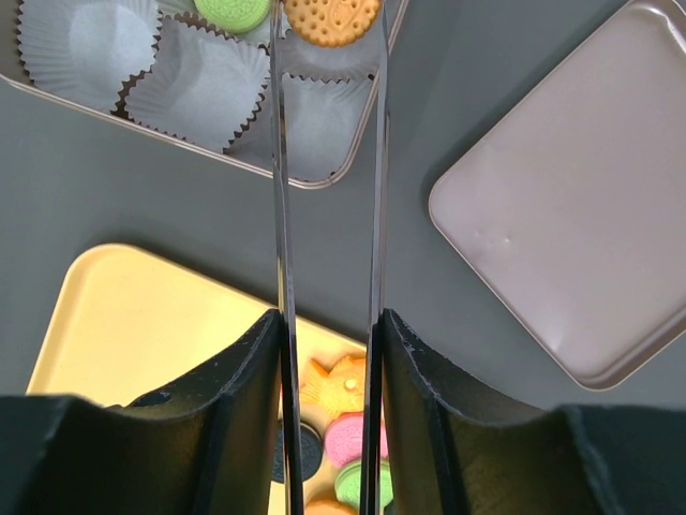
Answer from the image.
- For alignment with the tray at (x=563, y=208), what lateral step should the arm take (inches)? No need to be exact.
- 6 inches to the right to line up with the tray at (x=563, y=208).
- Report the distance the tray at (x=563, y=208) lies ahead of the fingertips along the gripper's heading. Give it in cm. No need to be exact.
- The tray at (x=563, y=208): 12 centimeters.
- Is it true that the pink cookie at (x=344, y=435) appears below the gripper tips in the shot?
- Yep.
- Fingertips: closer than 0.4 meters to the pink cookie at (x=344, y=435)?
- Yep.
